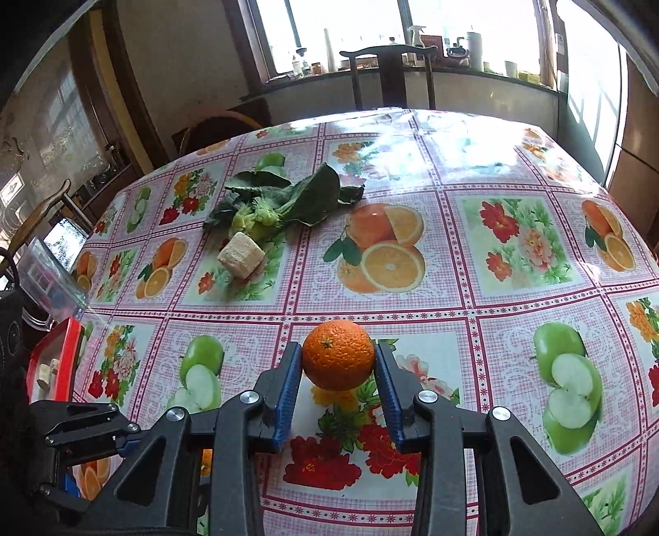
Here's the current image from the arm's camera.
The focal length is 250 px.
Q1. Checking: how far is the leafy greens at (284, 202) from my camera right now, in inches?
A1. The distance between the lens and the leafy greens at (284, 202) is 9.7 in.

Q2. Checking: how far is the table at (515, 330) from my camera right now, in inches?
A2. The distance between the lens and the table at (515, 330) is 5.2 in.

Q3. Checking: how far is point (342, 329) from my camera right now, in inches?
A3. The distance between the lens and point (342, 329) is 4.6 in.

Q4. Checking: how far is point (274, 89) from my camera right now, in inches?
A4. The distance between the lens and point (274, 89) is 43.6 in.

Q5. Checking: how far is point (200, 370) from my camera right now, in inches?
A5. The distance between the lens and point (200, 370) is 6.3 in.

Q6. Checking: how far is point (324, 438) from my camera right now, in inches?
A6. The distance between the lens and point (324, 438) is 4.7 in.

